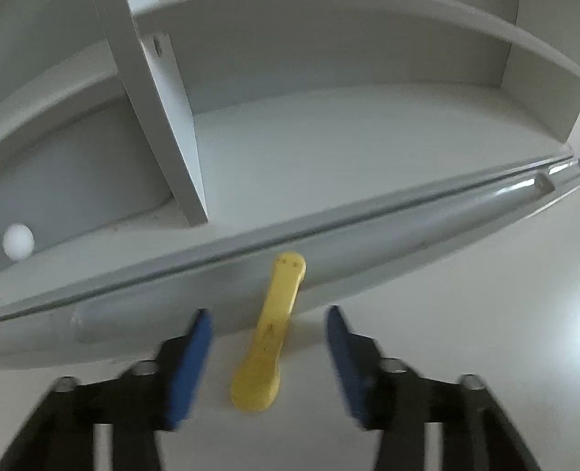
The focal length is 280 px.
Q1. what is distance of the yellow stick at (271, 336) to the camera
(in meters)
Answer null if you can't see it.
A1. 0.125 m

Q2. Work out which of the spot at (312, 167) and the spot at (383, 321) is closer to the camera.
A2. the spot at (383, 321)

